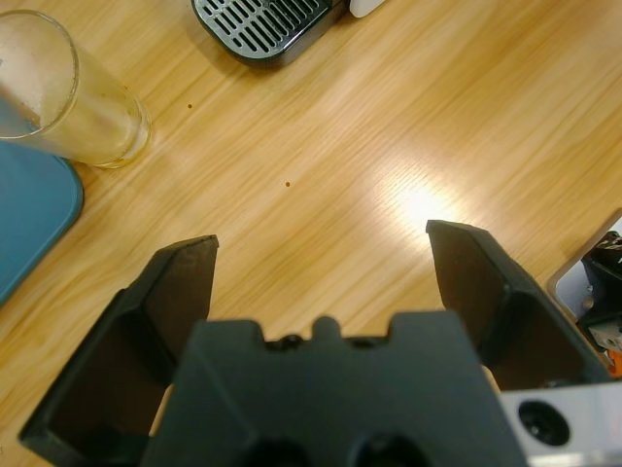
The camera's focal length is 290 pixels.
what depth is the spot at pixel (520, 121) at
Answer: approx. 24.3 cm
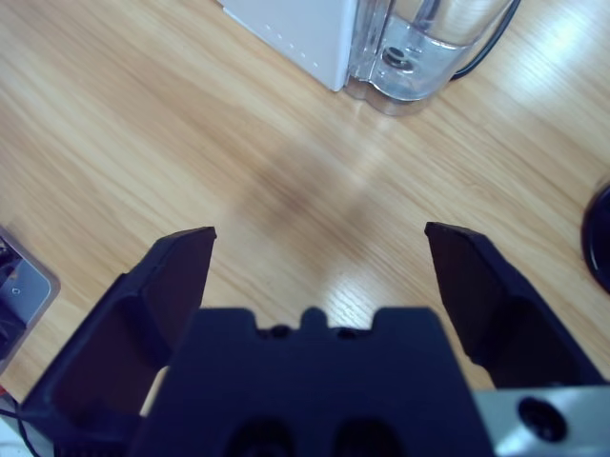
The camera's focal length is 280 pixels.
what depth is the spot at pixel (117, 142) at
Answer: approx. 23.8 cm
